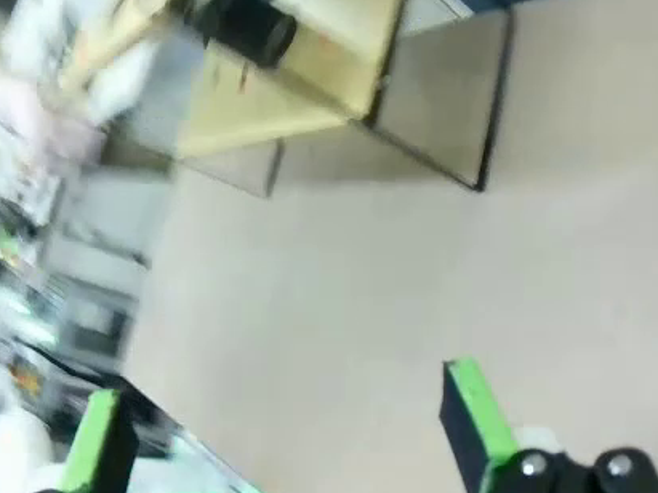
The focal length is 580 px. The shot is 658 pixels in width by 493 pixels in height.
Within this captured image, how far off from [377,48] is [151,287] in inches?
32.06

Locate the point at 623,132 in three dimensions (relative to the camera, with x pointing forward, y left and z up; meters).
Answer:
(0.436, -0.249, 0.091)

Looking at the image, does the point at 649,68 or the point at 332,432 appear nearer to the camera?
the point at 649,68

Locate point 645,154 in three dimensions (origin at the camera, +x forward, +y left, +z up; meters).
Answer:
(0.414, -0.257, 0.069)

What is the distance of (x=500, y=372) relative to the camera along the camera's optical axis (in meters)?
0.47

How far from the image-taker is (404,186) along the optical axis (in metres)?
0.63

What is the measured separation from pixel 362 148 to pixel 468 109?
16.5 centimetres

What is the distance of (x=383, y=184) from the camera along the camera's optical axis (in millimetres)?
661

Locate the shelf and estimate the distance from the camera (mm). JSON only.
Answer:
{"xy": [357, 21], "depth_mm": 498}

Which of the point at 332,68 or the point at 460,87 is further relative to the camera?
the point at 460,87

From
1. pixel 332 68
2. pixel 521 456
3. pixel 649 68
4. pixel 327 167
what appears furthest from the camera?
pixel 327 167

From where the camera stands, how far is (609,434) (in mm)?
373

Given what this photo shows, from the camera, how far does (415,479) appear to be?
0.50m

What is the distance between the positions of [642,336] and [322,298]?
0.39m

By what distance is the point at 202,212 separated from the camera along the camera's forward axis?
1.02 meters

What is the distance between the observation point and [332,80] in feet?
1.64

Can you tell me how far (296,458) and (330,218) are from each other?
0.29 metres

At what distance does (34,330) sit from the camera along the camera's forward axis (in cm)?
228.9
